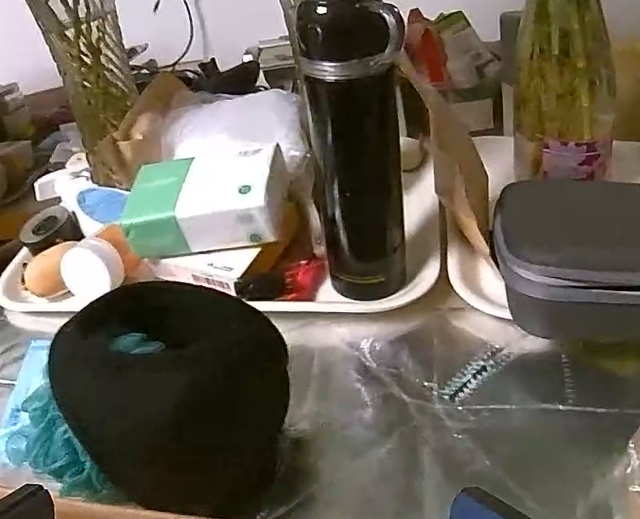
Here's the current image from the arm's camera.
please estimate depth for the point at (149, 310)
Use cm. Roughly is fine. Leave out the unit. 36
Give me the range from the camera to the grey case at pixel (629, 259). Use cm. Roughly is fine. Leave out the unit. 37
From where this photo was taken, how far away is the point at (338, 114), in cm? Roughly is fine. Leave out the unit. 41
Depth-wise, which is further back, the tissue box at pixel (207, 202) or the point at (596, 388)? tissue box at pixel (207, 202)
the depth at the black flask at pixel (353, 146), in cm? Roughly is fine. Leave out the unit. 43
